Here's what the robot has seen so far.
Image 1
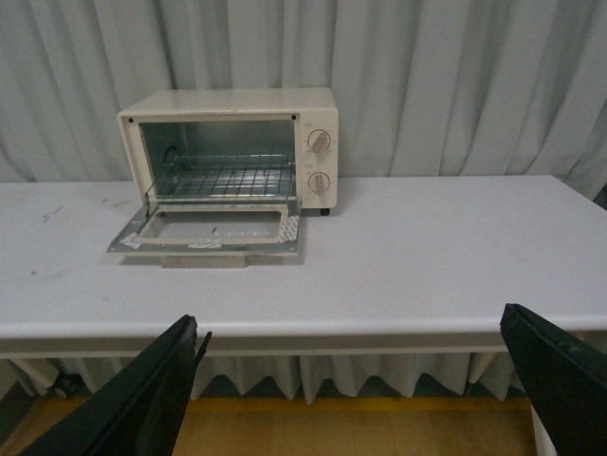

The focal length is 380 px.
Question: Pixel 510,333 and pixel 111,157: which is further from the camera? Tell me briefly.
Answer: Pixel 111,157 is the more distant one.

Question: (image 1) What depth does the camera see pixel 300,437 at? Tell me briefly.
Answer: Maybe 101.0 cm.

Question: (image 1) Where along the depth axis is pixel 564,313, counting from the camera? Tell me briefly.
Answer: I'd estimate 47.9 cm.

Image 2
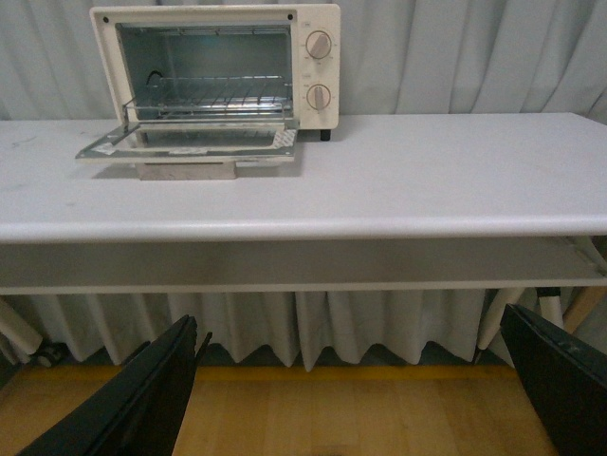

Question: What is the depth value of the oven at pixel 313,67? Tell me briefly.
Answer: Roughly 61.8 cm.

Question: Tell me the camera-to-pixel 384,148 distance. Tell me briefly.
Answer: Maybe 67.2 cm.

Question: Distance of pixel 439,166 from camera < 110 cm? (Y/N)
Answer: Y

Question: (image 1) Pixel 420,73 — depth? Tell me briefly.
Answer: Close to 71.8 cm.

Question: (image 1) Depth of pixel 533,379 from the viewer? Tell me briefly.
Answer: 8.8 cm from the camera.

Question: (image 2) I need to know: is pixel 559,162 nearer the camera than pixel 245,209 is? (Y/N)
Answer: N

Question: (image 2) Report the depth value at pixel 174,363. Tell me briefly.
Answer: 8.4 cm from the camera.

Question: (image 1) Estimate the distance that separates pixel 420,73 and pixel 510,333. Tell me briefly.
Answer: Just about 72.3 cm.

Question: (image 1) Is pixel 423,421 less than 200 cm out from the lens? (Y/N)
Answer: Y

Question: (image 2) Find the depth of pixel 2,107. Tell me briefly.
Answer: Depth: 74.3 cm.

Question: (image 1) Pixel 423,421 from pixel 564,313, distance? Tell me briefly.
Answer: Estimated: 69.9 cm.

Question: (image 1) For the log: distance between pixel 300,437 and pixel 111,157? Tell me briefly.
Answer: Just about 84.5 cm.

